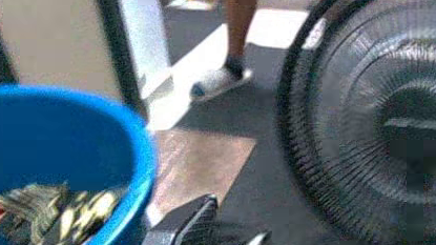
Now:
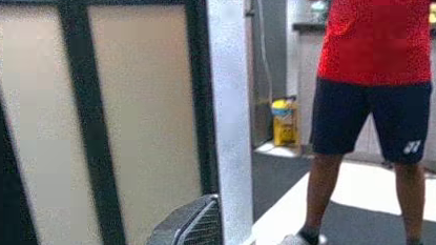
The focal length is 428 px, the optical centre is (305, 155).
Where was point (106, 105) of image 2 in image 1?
out of view
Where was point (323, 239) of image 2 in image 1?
[247, 74]
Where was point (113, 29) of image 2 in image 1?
out of view
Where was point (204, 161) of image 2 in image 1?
out of view
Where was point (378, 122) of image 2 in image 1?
out of view
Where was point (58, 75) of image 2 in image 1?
out of view
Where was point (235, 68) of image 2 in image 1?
out of view
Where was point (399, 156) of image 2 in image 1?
out of view
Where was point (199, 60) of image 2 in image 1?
out of view
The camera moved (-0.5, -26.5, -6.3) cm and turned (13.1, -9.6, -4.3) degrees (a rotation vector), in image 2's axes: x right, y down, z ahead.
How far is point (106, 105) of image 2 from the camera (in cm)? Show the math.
Match in image 1: out of view, so can't triangulate
Depth ≈ 94.9 cm
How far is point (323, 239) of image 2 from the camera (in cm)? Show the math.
Match in image 1: (247, 74)
Lens distortion: small
With the camera's turn undone = (247, 74) rotated by (-13.1, 9.6, 4.3) degrees = (322, 172)
Shift in y = 172 − 239 = -67 px
Pixels from centre = 172 − 155 = 17 px
Depth = (focal length × move down − pixels from centre × move ahead) ÷ shift = (428 × (-26.5) − 17 × (-6.3)) ÷ (-67) = (-11342 − (-107.1)) ÷ (-67) = -11234.9 ÷ (-67) = 167.7 cm
